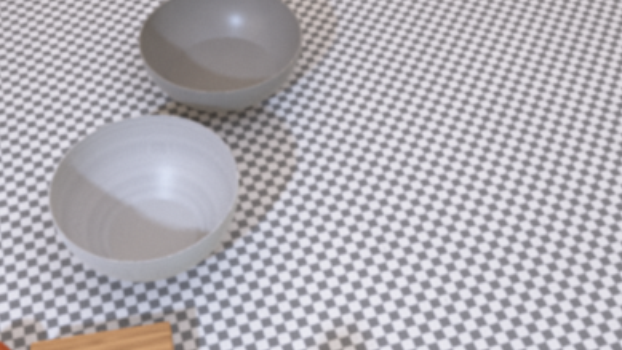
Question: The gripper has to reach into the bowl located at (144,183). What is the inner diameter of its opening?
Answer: 15cm

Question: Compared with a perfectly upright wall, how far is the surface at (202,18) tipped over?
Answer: 33°

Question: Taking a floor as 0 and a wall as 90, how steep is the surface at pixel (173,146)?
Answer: 68°

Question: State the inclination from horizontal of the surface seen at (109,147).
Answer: 75°

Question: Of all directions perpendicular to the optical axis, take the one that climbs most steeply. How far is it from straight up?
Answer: 51°

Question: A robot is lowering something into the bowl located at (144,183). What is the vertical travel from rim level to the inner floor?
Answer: 7cm

